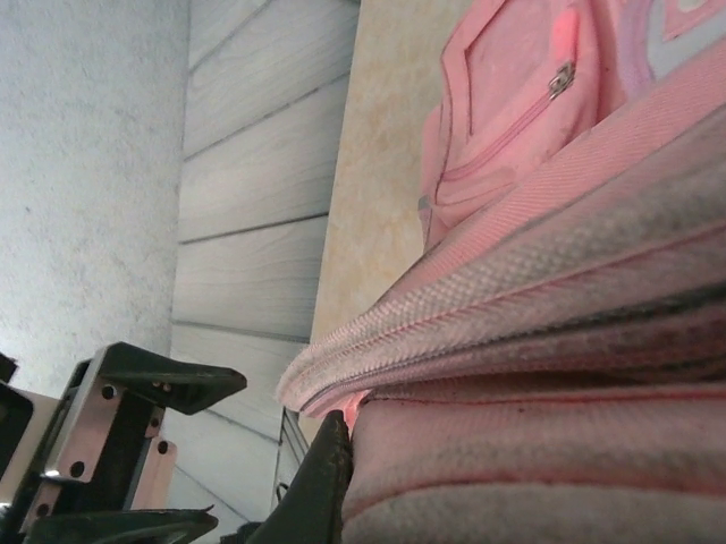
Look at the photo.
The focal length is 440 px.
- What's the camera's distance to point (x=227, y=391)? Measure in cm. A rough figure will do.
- 24 centimetres.
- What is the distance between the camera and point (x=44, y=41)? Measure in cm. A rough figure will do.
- I'd say 56 centimetres.
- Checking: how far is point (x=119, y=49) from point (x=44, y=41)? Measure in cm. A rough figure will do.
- Just about 8 centimetres.
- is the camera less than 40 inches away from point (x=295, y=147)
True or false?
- True
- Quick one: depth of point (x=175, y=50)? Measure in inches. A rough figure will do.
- Close to 24 inches.
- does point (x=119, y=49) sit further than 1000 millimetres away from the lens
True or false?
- False
